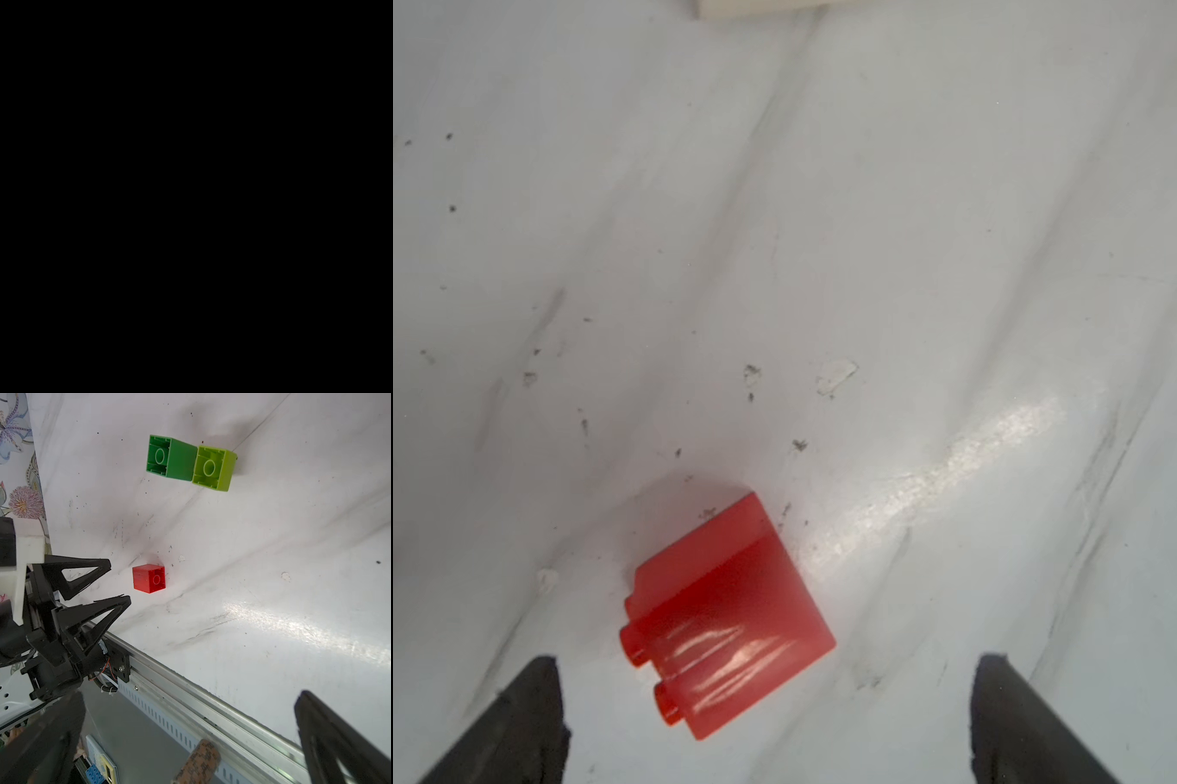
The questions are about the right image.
- Edge to edge, how wide is the red brick at (723,620)?
- 3.7 cm
